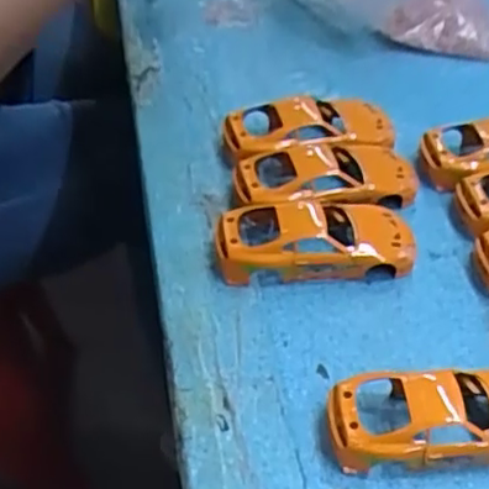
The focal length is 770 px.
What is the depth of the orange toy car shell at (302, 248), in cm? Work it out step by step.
Edges: (214, 245), (412, 233)
True size ≈ 12.8 cm
Size in pixels = √((412 - 214)² + (245 - 233)²) = 198 px
Distance from the camera = focal length × true size / size in pixels = 770 × 12.8 / 198 = 49.8 cm
